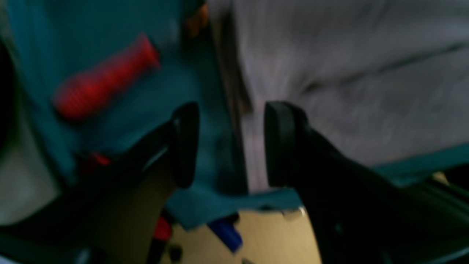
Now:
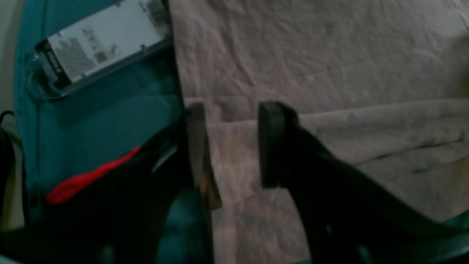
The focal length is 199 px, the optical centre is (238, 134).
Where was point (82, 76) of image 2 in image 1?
out of view
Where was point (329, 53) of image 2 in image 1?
out of view
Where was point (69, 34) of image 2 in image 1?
out of view
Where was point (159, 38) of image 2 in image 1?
out of view
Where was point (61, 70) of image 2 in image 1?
out of view
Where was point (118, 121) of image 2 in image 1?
[120, 15]
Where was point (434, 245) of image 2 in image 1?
on the gripper
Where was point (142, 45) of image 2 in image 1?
out of view
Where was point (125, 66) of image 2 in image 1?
out of view
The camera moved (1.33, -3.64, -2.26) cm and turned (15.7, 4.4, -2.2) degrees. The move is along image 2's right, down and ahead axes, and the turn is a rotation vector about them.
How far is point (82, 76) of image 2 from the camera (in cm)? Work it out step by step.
Match in image 1: out of view, so can't triangulate
Depth ≈ 15.4 cm
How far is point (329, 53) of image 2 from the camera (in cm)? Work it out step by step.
Match in image 1: out of view, so can't triangulate
Depth ≈ 20.8 cm
